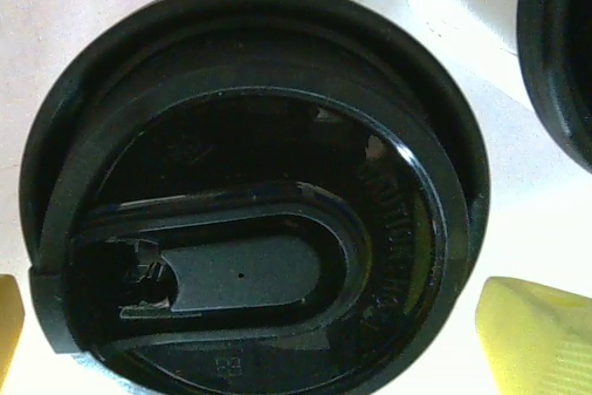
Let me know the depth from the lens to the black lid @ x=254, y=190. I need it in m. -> 0.076
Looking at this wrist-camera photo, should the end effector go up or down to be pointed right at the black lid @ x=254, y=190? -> up
